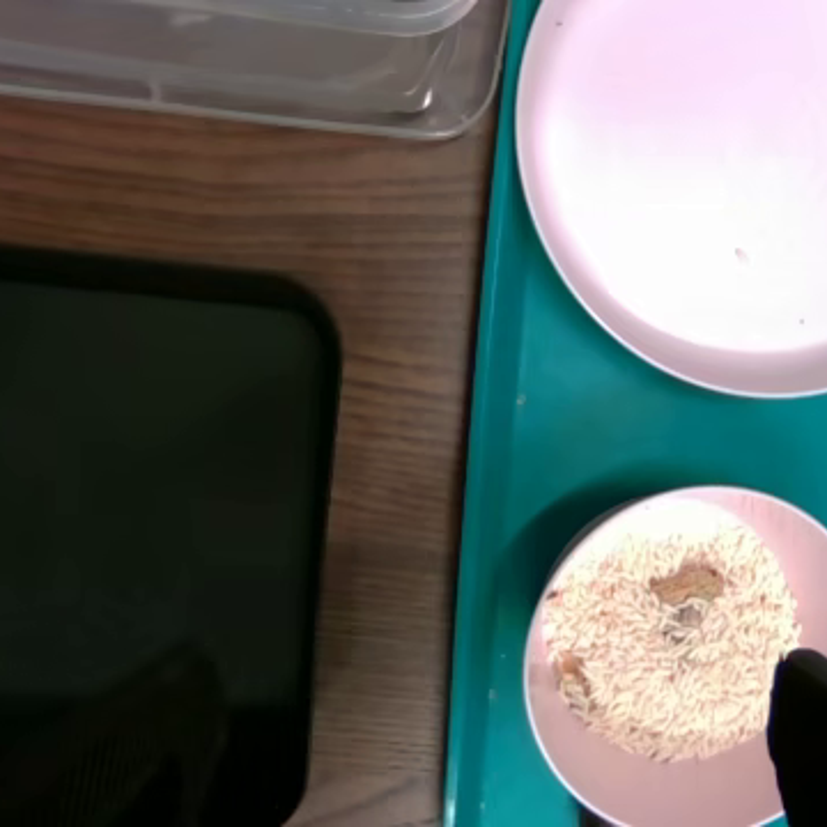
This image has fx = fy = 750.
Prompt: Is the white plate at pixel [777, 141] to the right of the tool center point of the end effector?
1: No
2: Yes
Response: 2

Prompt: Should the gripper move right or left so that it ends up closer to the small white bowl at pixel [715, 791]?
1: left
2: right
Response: 2

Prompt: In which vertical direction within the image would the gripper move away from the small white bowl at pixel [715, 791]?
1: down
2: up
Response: 2

